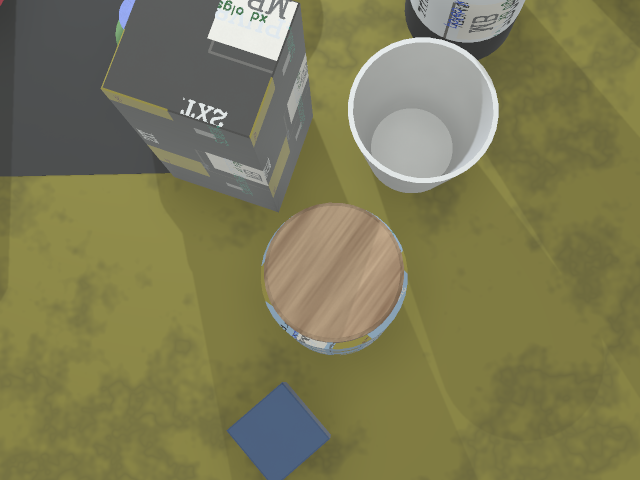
1. Let me know the depth of the block seen at [279, 433].
0.578 metres
2. Estimate depth: the cup seen at [422, 113].
0.647 metres
3. Tell me how far into the scene the point at [443, 150] sits, measured from the camera.
0.643 metres
4. Along the viewing direction, how far away is the point at [387, 321]?
0.503 metres
5. Measure the straight-line distance from the jar seen at [334, 277] to the block seen at [279, 433].
0.137 metres
6. I need to know: is the point at [305, 131] nearer the camera than the jar seen at [334, 277] is? Answer yes or no.
No
7. depth from camera for the point at [536, 8]
0.660 metres
